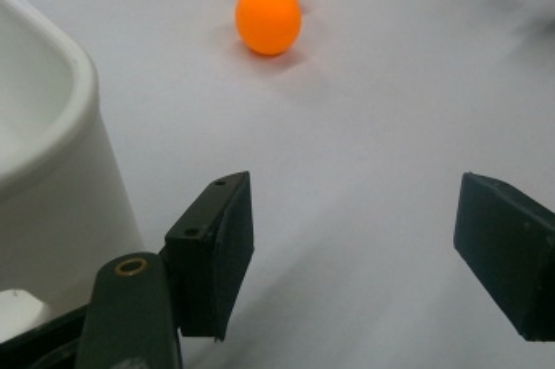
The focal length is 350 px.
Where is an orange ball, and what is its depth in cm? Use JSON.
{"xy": [268, 18], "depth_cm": 20.1}
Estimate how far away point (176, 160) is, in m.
0.168
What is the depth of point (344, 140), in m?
0.194
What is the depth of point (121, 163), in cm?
16.2
